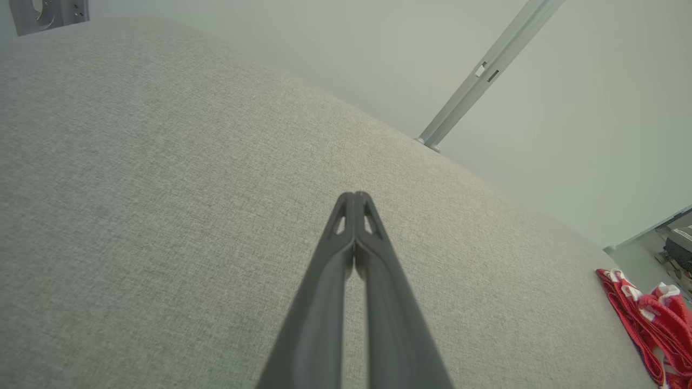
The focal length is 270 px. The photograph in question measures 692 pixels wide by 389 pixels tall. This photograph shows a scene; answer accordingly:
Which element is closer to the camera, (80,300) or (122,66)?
(80,300)

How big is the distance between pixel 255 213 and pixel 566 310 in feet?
1.199

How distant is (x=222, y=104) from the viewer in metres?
0.263

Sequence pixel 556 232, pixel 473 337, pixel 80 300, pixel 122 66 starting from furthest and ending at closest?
pixel 556 232
pixel 122 66
pixel 473 337
pixel 80 300

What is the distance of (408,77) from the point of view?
671 millimetres

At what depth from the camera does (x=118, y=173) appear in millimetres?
170

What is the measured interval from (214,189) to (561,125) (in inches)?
35.11

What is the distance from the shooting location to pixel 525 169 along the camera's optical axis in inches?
32.48

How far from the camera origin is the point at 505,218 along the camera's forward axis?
0.384m

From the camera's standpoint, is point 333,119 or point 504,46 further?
point 504,46

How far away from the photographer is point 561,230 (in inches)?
18.99

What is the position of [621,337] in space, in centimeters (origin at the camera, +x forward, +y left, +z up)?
(32.4, -36.3, -20.0)

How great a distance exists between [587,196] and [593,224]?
167 millimetres

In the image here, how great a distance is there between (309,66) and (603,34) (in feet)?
2.277

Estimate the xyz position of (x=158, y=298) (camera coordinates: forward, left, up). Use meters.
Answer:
(0.140, 0.102, -0.061)

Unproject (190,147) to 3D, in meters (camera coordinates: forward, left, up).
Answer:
(0.210, 0.125, 0.031)

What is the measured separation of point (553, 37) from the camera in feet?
1.934

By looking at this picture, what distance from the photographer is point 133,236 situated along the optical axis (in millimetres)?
152

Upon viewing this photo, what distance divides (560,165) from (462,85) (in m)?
0.433

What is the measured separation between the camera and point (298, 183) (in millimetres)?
235

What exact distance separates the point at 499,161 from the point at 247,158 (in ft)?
2.663

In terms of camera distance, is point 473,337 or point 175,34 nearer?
point 473,337

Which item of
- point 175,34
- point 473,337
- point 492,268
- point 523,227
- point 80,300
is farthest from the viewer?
point 523,227
